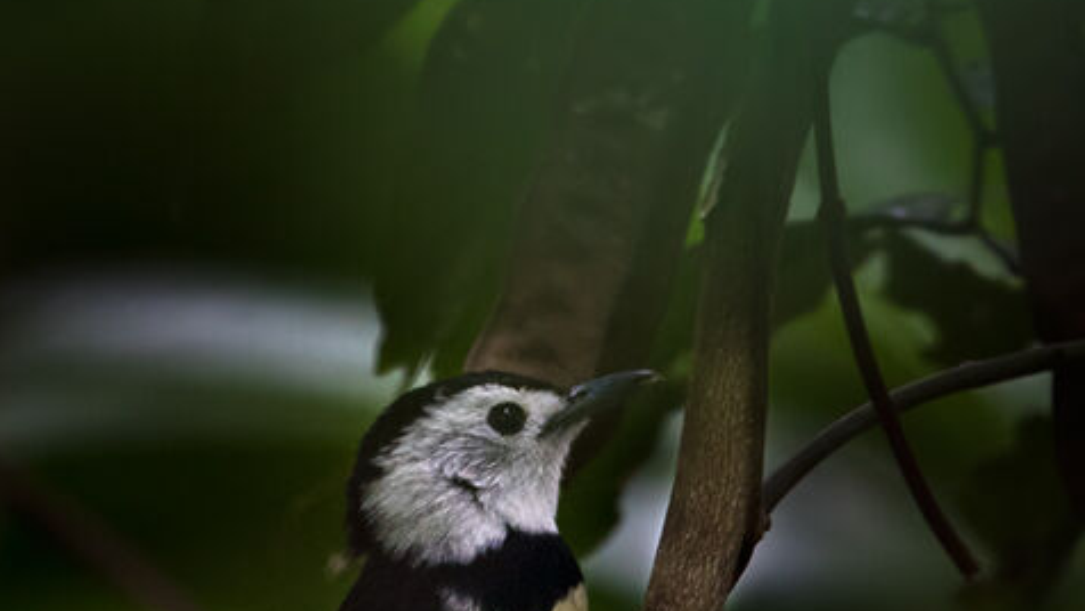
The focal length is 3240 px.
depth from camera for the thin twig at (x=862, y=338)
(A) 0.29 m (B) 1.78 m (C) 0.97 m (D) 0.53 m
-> D
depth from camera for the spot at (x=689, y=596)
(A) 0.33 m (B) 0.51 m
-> B
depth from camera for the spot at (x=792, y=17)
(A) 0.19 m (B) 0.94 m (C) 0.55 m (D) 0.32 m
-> C
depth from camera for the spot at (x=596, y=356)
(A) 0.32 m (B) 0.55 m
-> B
